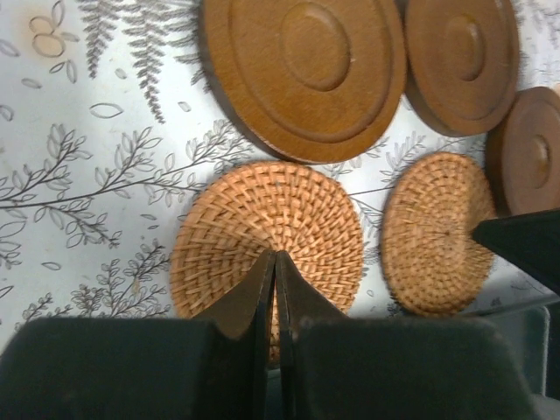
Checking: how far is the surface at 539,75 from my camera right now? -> 26.1 cm
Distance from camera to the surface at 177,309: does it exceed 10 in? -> No
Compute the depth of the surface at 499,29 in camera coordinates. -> 21.7 cm
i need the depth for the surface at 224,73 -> 13.6 cm
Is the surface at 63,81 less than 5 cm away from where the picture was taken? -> No
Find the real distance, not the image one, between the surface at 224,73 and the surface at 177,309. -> 9.6 cm
